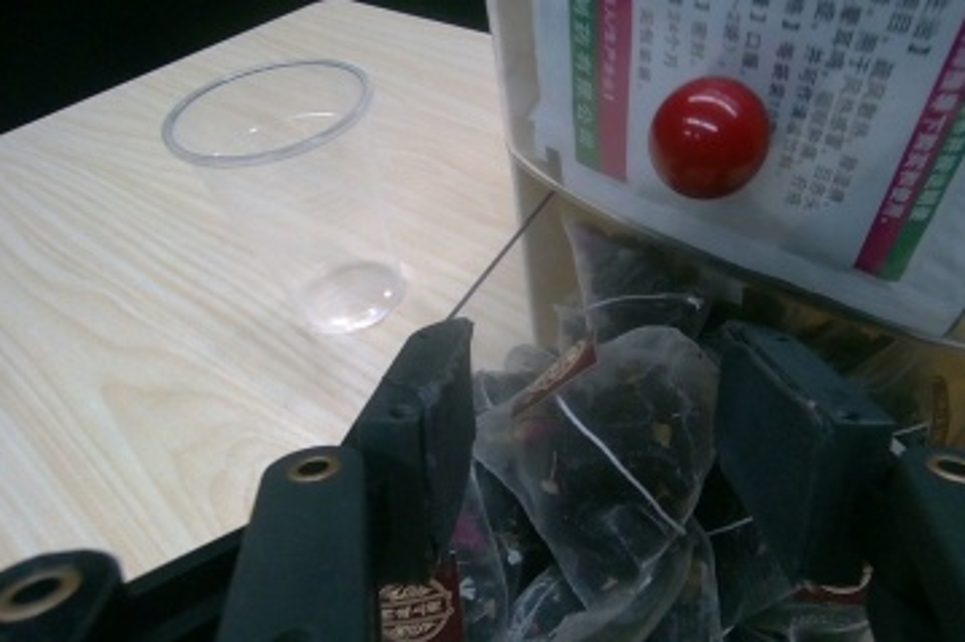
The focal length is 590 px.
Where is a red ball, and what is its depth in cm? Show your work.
Location: (710, 127)
Endpoints: (669, 96), (751, 178)
Size in the image = √((751 - 669)² + (178 - 96)²) = 116 px
Actual size ≈ 1.7 cm
Distance = focal length × actual size / size in the image = 590 × 1.7 / 116 = 8.6 cm
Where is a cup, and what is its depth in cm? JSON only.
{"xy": [267, 127], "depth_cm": 22.4}
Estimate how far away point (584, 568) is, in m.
0.09
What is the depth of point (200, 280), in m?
0.28
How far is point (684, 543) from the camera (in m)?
0.10
